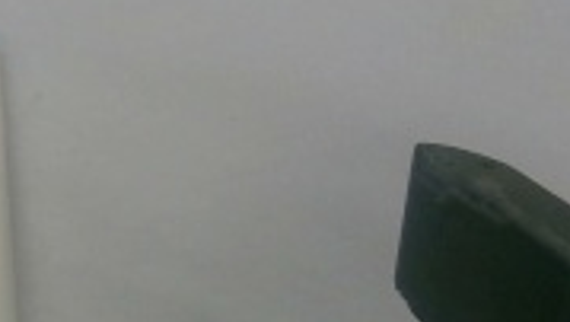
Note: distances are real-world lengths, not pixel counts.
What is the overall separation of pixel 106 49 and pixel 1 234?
6.1cm

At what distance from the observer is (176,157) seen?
0.538 ft

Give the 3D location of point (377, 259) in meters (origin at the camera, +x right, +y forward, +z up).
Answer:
(0.019, 0.156, -0.021)

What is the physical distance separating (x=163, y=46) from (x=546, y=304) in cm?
12.8

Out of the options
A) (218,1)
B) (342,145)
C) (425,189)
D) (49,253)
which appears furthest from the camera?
(218,1)

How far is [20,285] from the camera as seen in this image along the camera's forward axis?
0.459ft

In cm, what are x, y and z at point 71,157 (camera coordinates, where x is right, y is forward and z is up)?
(-5.1, 16.0, 0.1)

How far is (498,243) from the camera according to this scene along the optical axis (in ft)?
0.29

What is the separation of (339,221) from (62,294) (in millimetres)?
63

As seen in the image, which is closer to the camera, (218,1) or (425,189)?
(425,189)

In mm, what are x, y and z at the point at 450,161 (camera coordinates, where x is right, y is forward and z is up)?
(21, 100, 0)

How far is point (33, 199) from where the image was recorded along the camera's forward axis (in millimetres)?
152

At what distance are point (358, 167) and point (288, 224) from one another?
2.3 cm

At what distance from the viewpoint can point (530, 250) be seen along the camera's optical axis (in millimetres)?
83

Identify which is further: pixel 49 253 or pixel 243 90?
pixel 243 90

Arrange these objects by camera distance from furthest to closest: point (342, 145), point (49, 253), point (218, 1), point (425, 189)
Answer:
point (218, 1), point (342, 145), point (49, 253), point (425, 189)

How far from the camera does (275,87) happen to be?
0.590 ft

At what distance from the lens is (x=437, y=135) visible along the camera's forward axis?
177mm

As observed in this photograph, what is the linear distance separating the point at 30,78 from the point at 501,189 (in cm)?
12.4

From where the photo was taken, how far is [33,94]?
0.17 meters

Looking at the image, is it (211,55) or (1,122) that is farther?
(211,55)

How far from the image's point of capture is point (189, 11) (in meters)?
0.19
